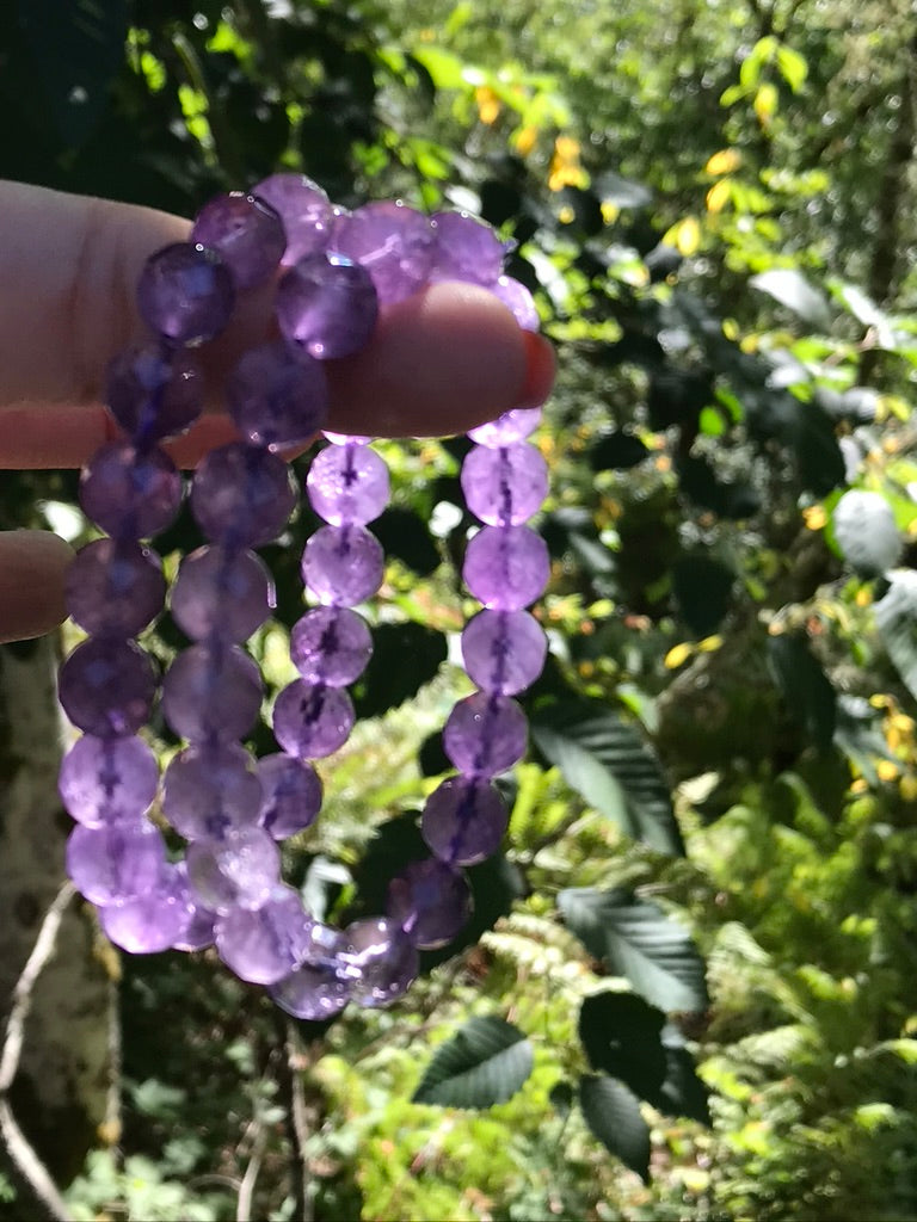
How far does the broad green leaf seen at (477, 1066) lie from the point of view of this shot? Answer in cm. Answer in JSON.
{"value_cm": 65.2}

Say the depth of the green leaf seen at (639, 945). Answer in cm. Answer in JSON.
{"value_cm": 60.8}

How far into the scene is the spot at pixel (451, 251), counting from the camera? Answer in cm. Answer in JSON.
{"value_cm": 46.8}

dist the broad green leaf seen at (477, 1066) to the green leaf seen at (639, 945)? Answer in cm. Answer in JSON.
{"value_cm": 10.1}

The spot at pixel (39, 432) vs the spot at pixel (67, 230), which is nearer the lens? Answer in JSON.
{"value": "spot at pixel (67, 230)"}

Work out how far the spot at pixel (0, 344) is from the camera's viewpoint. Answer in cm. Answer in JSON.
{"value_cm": 42.8}

